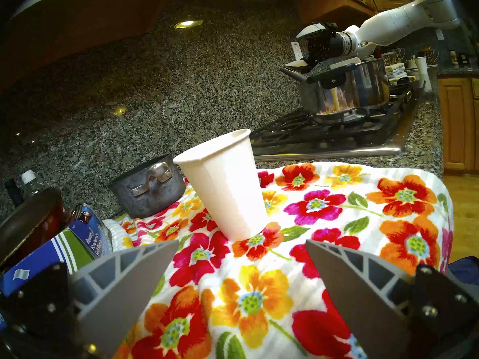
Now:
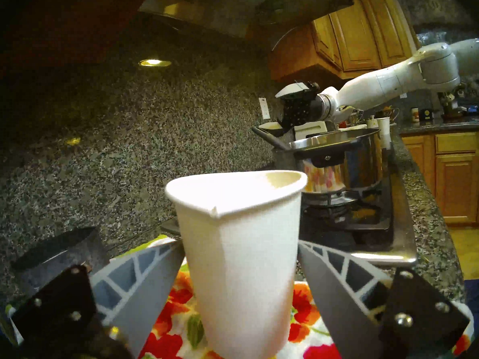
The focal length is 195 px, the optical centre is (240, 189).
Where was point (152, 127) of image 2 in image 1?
[197, 80]
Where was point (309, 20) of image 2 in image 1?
out of view
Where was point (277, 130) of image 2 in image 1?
[303, 67]
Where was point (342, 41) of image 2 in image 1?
out of view
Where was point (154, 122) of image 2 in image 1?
[199, 76]
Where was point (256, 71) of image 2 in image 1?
[286, 17]
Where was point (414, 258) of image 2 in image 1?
[399, 149]
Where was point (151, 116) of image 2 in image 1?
[195, 71]
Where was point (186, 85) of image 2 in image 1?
[221, 39]
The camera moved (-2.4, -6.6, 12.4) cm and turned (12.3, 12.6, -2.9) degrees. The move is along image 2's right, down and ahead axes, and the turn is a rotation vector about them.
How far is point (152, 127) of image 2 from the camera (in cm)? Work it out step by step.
Same point in image 1: (197, 80)
Lens distortion: too large to triangulate
Estimated depth ~ 54.0 cm
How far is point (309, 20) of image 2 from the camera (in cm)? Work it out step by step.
Same point in image 1: out of view, so can't triangulate
Estimated depth ~ 82.7 cm
